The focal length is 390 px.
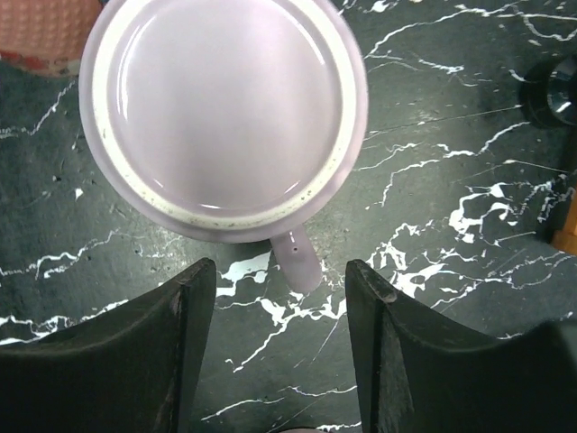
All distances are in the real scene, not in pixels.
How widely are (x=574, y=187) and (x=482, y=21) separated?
12.0 centimetres

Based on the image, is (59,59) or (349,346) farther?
(349,346)

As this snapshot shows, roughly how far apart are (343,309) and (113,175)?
16.0 centimetres

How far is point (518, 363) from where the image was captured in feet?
0.125

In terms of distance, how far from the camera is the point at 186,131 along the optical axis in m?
0.138

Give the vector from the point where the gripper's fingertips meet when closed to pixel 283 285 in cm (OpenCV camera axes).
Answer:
(0.1, 2.3, 8.9)

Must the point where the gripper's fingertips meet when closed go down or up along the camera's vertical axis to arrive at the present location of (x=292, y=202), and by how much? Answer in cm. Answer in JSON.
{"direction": "up", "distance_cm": 2.4}

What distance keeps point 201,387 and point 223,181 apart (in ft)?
0.529

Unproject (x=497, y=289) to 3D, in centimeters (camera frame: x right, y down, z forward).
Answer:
(13.7, 4.8, 25.1)

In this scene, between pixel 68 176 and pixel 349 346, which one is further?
pixel 349 346

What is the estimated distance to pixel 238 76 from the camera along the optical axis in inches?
5.36

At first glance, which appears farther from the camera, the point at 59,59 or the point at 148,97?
the point at 59,59

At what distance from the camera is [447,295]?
24.9cm

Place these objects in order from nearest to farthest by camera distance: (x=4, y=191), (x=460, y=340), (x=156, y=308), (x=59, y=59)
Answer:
(x=460, y=340) → (x=156, y=308) → (x=59, y=59) → (x=4, y=191)

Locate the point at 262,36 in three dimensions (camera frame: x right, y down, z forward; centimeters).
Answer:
(-0.9, -6.2, 13.4)

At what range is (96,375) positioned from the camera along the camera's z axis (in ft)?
0.200

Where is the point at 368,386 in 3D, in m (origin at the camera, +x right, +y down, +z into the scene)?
(0.020, 0.043, 0.098)

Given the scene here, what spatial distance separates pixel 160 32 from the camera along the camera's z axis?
0.131 m

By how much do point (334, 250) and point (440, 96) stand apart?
0.361ft

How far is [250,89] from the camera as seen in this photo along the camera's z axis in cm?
13.7

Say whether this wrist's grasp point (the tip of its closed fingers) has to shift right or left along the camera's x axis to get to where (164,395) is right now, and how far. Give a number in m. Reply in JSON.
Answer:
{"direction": "left", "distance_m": 0.025}

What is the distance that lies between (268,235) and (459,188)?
0.477ft

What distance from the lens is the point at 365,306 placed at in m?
0.101

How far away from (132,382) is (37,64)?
0.174 m

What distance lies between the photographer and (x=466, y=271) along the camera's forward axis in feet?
0.811

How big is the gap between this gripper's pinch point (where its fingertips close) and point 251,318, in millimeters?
103

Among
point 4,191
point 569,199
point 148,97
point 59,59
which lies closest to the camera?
point 148,97
